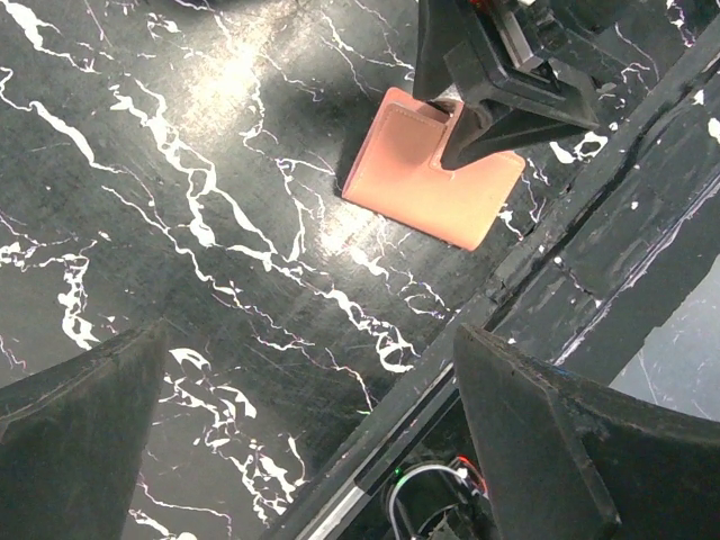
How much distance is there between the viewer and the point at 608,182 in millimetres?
404

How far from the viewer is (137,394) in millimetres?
119

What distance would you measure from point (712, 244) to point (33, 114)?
20.74 inches

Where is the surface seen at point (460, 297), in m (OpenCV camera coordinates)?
(0.076, 0.021, 0.383)

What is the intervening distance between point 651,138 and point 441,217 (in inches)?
7.85

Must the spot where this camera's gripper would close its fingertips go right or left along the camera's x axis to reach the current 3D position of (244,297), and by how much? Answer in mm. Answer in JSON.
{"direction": "left", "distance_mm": 65}

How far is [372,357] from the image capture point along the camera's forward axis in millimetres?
372

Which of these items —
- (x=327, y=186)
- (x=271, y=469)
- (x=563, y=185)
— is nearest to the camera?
(x=327, y=186)

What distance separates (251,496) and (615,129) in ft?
1.31

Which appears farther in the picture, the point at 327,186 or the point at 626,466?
the point at 327,186

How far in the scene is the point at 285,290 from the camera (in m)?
0.34

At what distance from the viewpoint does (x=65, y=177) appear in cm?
29.4

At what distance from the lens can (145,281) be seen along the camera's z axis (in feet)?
1.04

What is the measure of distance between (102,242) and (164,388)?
11.1cm

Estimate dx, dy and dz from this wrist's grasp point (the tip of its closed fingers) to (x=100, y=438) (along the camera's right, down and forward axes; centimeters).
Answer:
(-3.9, 1.7, -5.0)

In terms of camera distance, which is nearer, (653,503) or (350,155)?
(653,503)

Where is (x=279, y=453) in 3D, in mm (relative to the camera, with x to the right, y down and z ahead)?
(-62, 140, 365)

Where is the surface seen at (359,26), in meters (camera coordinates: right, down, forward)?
(-0.001, -0.164, 0.328)

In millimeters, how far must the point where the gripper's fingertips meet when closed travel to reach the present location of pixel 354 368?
228

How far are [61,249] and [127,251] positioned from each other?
1.64 inches

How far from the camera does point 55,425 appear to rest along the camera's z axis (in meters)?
0.08

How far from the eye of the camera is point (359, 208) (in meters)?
0.35

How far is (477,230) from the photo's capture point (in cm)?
34.9

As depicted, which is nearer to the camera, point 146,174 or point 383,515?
point 146,174

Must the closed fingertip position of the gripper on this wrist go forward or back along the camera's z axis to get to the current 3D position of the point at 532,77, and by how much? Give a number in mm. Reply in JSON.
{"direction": "forward", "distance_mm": 30}

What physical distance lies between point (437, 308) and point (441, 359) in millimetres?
43

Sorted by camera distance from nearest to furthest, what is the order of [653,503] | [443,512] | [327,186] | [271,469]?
[653,503], [443,512], [327,186], [271,469]
